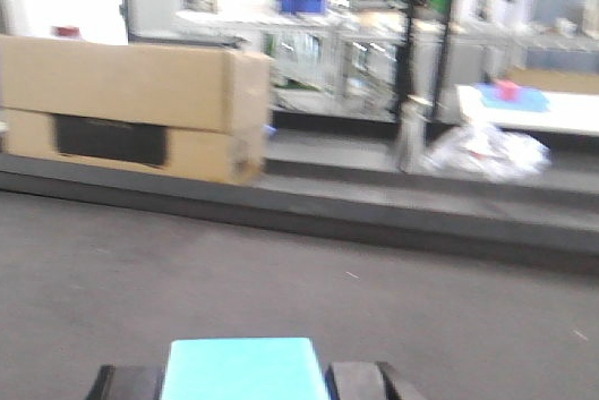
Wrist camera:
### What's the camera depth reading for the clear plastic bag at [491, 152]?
57.3 inches

